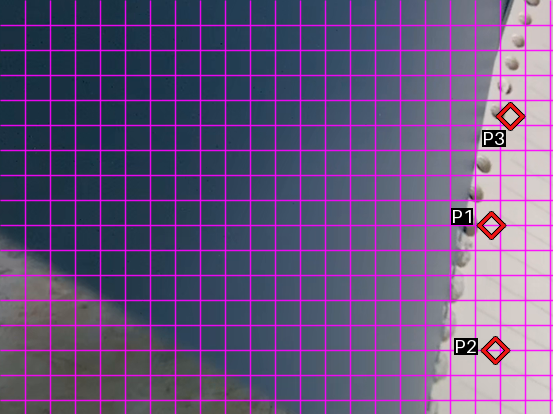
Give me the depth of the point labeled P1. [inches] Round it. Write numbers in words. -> Six inches.
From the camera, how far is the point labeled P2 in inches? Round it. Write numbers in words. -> Six inches.
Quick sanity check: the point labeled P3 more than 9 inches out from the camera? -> No.
